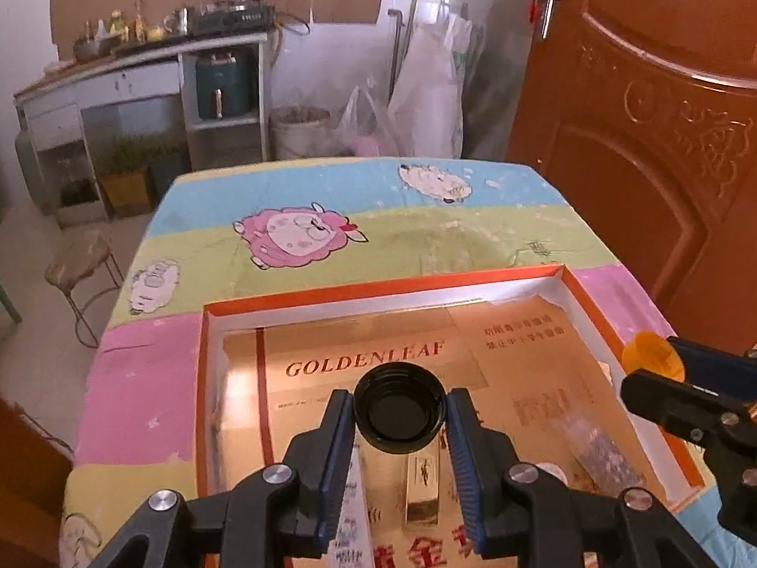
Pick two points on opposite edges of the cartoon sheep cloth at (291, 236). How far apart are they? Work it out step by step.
Physical size ≈ 11.4 cm
Endpoints: (247, 242), (358, 229)
Size in pixels = sqrt((358 - 247)^2 + (242 - 229)^2) = 112 px
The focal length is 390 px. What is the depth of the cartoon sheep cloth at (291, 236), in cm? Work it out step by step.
Depth = focal length * physical size / size in pixels = 390 * 11.4 / 112 = 39.7 cm
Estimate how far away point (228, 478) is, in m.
0.190
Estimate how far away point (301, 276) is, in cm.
32.8
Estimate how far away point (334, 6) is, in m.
1.448
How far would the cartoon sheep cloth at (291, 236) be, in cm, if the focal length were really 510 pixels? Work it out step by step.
Depth = focal length * physical size / size in pixels = 510 * 11.4 / 112 = 51.9 cm
